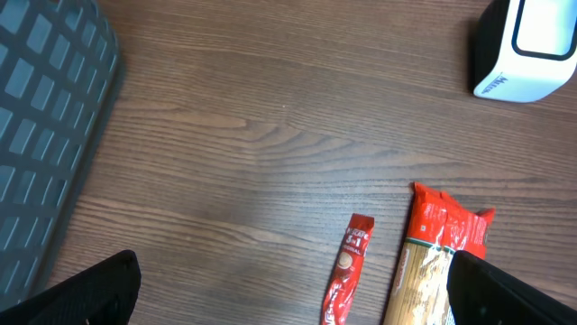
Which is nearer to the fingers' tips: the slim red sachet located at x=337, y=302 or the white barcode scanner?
slim red sachet
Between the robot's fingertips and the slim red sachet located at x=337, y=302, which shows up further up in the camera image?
the robot's fingertips
